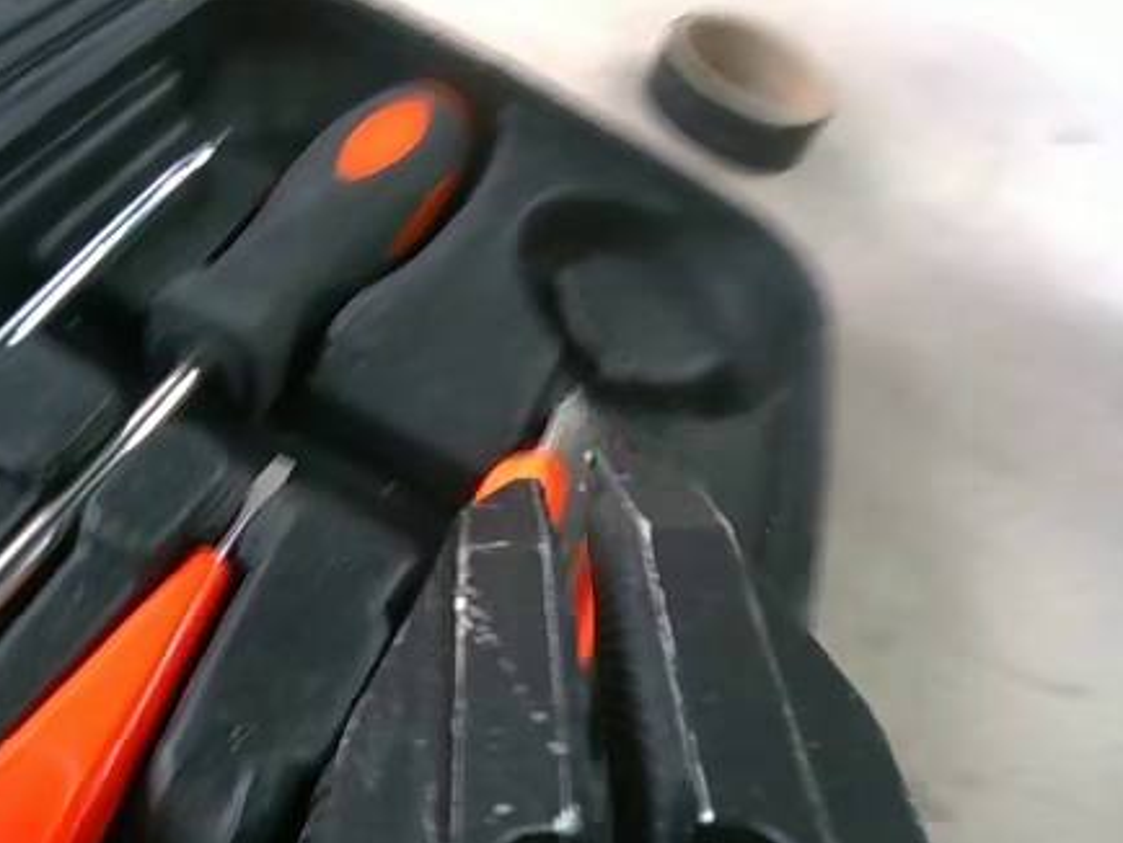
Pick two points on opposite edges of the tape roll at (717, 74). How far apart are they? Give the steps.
Real size ≈ 4.7 cm
Opposite edges: (665, 40), (811, 137)
Apparent size = √((811 − 665)² + (137 − 40)²) = 175 px
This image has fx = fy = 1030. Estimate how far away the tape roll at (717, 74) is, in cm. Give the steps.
Depth = focal length × real size ÷ apparent size = 1030 × 4.7 ÷ 175 = 27.7 cm
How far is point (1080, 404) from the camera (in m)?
0.247
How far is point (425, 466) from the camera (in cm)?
15.4
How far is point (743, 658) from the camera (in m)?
0.063
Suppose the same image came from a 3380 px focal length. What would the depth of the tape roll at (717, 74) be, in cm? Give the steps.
Depth = focal length × real size ÷ apparent size = 3380 × 4.7 ÷ 175 = 90.8 cm
